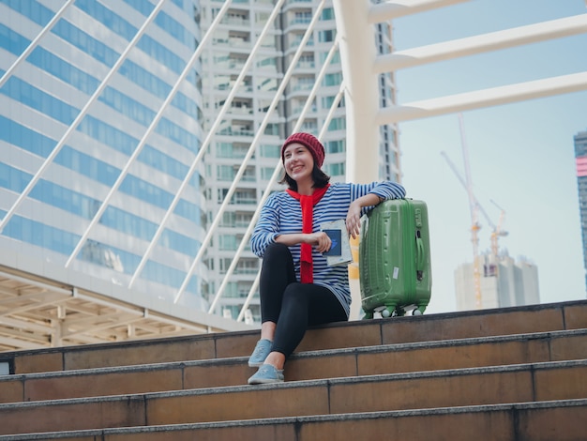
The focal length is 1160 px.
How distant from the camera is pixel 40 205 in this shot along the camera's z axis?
156ft

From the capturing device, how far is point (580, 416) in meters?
3.67

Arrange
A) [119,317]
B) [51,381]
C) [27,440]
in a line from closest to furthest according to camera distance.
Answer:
[27,440] → [51,381] → [119,317]

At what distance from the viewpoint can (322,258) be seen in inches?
214

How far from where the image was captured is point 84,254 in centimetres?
5066

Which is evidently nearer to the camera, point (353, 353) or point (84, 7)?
point (353, 353)

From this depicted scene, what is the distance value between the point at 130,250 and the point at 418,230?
1975 inches

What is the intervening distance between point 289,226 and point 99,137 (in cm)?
4905

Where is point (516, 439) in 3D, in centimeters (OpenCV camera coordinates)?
(72, 71, 374)

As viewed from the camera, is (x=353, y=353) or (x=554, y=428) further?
(x=353, y=353)

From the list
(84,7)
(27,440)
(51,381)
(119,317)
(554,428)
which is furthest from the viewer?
(84,7)

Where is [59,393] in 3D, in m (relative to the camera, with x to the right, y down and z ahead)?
(-1.03, 0.76, 5.11)

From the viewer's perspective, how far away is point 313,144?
565cm

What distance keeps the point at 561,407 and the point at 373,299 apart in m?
2.12

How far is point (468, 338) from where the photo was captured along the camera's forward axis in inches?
190

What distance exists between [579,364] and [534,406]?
378mm

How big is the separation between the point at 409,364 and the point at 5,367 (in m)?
2.14

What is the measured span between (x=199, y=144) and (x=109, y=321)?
46548 mm

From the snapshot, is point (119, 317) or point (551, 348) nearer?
point (551, 348)

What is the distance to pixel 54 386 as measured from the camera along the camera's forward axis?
201 inches

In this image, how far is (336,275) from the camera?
17.8 feet

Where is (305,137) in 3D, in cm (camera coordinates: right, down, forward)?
(6, -40, 564)

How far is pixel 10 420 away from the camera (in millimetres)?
4770
